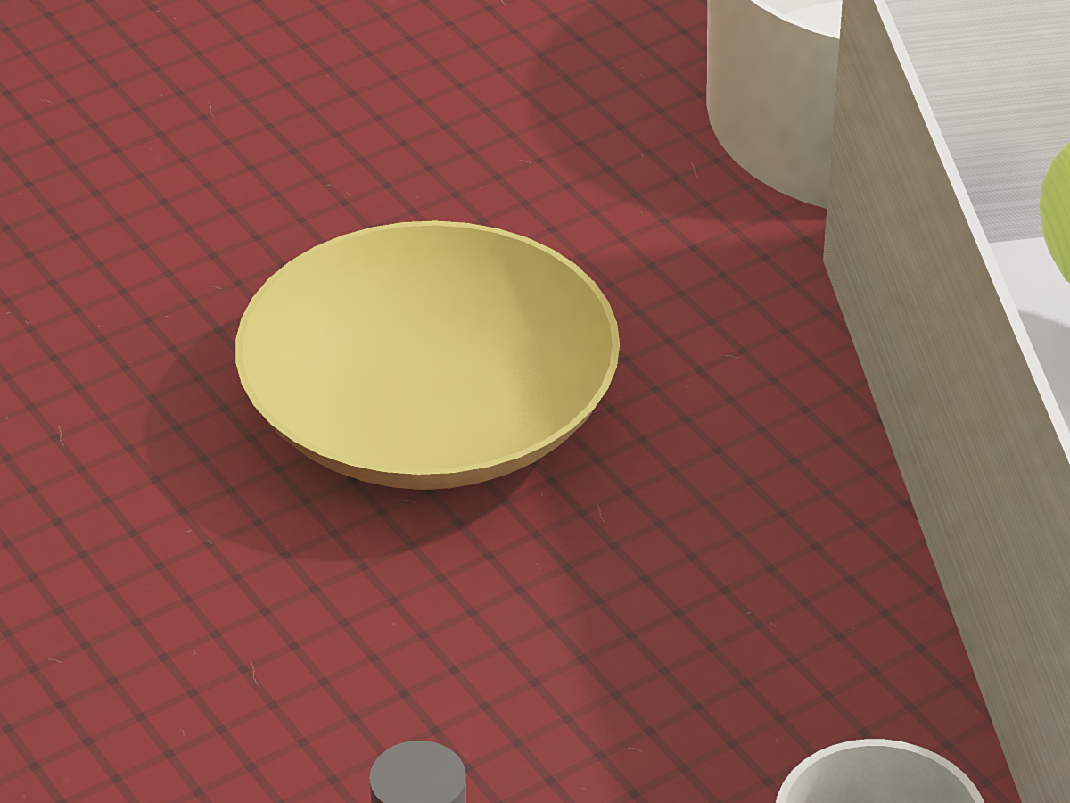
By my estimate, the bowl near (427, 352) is 1.41 m from the camera.
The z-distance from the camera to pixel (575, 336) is 1.39 m.
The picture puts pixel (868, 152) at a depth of 1.35 m.
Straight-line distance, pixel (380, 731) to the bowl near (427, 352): 0.21 m.
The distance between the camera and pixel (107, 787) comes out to 1.24 m.
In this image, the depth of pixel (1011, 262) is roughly 1.46 m.
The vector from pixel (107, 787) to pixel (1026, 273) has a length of 0.47 m.
